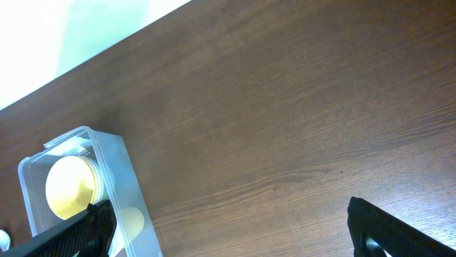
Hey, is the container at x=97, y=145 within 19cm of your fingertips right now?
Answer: no
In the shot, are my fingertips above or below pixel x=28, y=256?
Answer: above
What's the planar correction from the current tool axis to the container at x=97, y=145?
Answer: 23.1cm left, 12.8cm down
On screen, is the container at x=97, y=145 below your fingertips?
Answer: no
